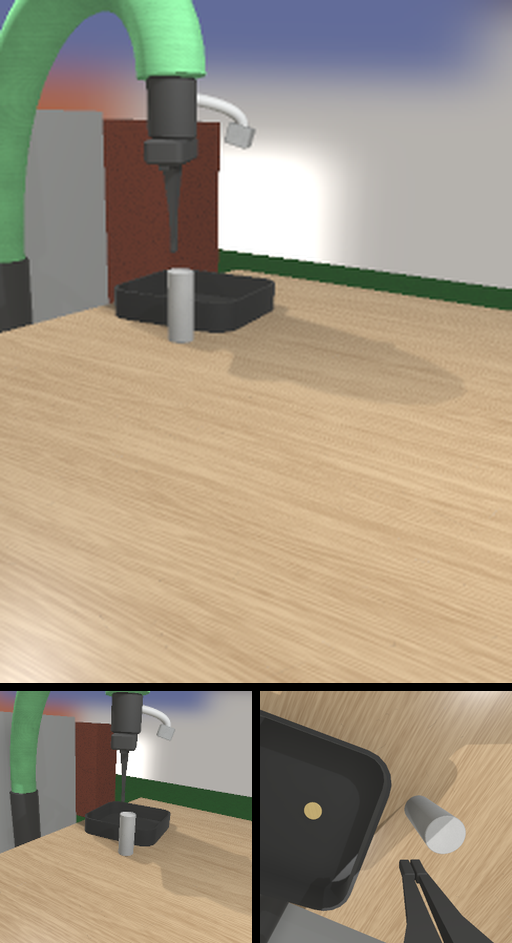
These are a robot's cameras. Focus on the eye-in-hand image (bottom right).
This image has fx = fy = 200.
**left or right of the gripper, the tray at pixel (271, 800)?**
Left.

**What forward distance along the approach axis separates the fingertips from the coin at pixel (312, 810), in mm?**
96 mm.

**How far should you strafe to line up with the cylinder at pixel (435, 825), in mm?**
22 mm right.

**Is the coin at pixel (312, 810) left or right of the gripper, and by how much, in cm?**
8.7 cm left.

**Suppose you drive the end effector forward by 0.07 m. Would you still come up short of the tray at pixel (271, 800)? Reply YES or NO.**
YES.

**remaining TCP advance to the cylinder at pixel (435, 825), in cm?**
1.7 cm.

